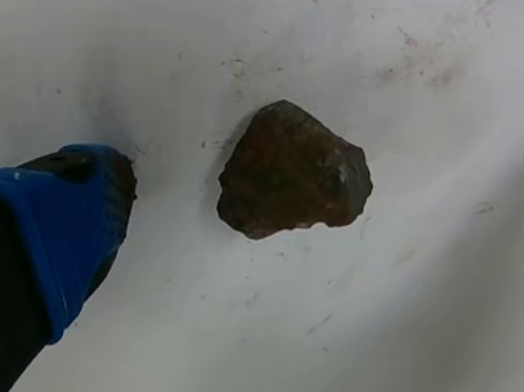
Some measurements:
Let me know whether the brown rock near x=291, y=177 exceeds 11 mm in width.
[A] No
[B] Yes
B

How far away does the white paper sheet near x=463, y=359 sit from the point where this was shot?
[A] 167 mm
[B] 93 mm
A

